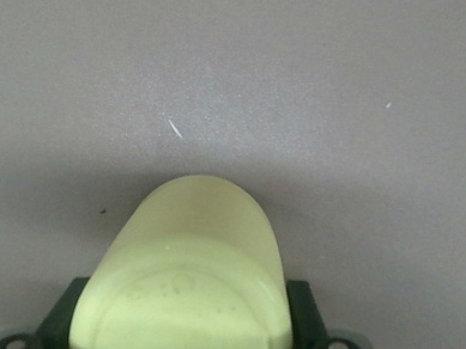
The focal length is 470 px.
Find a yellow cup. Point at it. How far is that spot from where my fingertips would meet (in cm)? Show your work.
Where the fingertips would meet: at (194, 302), depth ≈ 16.4 cm
Yellow cup: at (180, 330), depth ≈ 10.9 cm
Forward = object depth - fingertip depth = 10.9 - 16.4 = -5.5 cm
Right of the fingertips ≈ 0.0 cm
Down from the fingertips ≈ -1.3 cm
Straight-line distance = √(forward² + right² + down²) = √((-5.5)² + 0.0² + (-1.3)²) = 5.7 cm
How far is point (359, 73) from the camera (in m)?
0.198
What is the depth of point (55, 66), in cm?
19.7
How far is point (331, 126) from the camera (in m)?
0.196
